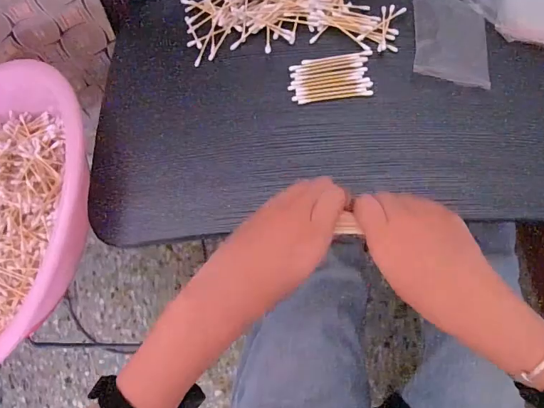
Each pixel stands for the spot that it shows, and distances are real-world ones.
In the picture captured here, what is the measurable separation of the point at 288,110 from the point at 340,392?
0.303m

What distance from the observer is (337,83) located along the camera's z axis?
407 millimetres

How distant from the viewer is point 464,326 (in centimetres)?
25.6

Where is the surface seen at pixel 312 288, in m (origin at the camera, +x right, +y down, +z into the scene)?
(0.052, 0.108, 0.553)

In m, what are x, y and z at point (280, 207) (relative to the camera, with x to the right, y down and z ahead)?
(0.006, 0.002, 0.303)

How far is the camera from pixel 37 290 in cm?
34.9

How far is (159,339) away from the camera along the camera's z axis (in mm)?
277

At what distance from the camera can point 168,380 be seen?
0.881 feet

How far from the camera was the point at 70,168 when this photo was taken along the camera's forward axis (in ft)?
1.225

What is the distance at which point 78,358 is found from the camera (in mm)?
868

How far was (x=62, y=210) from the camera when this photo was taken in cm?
36.4

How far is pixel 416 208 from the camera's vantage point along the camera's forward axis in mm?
299

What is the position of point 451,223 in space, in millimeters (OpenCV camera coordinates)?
(125, 11, 289)
